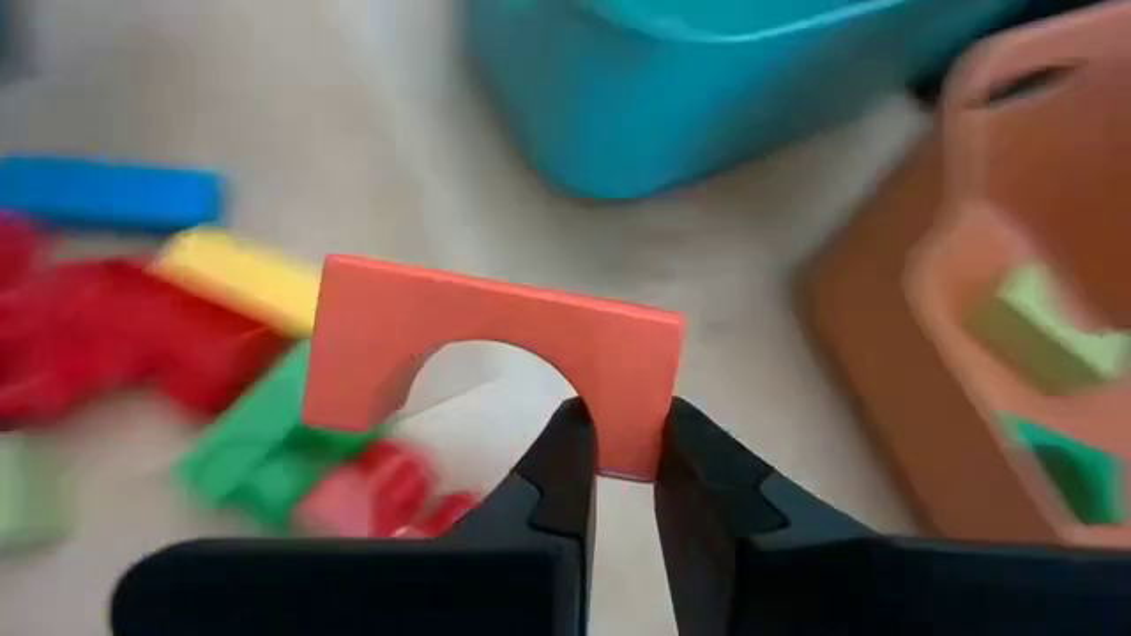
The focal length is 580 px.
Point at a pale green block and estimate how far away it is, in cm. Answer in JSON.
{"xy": [32, 520], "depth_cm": 18.0}
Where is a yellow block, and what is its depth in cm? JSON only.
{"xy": [230, 271], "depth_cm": 21.7}
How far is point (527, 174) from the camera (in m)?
0.276
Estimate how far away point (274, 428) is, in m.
0.187
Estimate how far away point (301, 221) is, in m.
0.245
